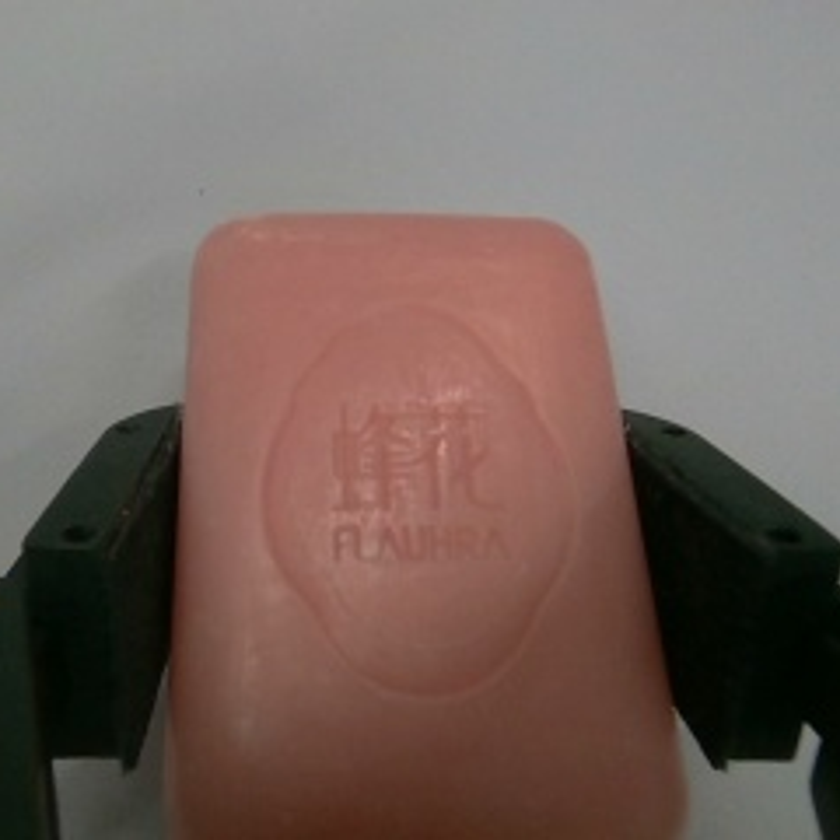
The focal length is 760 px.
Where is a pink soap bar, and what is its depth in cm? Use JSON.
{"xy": [421, 698], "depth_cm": 7.3}
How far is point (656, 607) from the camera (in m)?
0.083
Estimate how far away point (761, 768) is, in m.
0.087
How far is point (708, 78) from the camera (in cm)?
14.5
